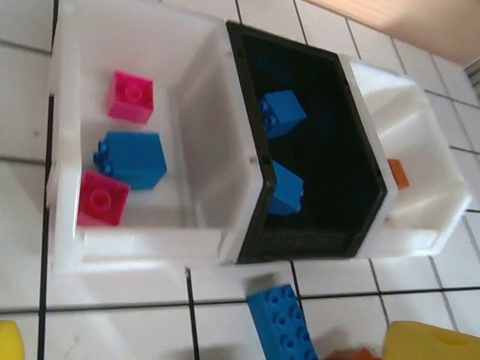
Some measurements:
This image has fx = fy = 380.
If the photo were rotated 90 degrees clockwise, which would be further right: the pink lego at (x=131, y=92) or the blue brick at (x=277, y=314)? the pink lego
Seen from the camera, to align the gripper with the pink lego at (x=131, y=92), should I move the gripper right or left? left
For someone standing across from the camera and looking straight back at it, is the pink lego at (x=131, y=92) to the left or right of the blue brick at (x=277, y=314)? right
